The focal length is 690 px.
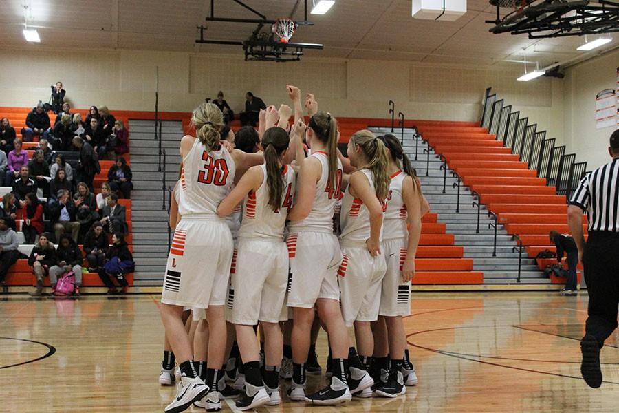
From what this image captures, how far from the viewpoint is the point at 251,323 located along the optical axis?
4.48 metres

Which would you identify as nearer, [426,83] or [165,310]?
[165,310]

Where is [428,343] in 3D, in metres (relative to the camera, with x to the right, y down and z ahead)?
(1.25, 1.44, 7.21)

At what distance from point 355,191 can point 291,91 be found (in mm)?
954

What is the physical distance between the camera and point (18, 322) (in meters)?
9.05

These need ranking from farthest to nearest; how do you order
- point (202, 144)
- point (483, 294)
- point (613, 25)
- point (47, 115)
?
point (47, 115), point (483, 294), point (613, 25), point (202, 144)

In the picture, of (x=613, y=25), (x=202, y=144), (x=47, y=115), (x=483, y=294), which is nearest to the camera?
(x=202, y=144)

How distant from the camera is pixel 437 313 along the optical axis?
34.0 feet

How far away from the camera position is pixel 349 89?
22.3m

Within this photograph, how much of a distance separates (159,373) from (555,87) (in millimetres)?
21045

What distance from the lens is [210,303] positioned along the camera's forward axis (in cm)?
445

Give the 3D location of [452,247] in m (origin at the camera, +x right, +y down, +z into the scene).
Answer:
(3.36, 0.96, 16.09)

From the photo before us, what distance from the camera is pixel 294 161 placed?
16.6ft

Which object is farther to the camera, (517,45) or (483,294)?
(517,45)

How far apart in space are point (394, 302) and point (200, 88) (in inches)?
683

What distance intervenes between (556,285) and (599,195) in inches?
450

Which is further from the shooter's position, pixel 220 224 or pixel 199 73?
pixel 199 73

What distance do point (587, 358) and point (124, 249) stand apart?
11.1 meters

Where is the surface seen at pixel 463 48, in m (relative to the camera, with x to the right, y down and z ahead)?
(4.65, -4.75, 20.66)

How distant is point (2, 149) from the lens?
16922mm

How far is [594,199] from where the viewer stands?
487cm

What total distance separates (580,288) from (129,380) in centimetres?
1275

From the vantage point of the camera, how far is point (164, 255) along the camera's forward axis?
15289mm
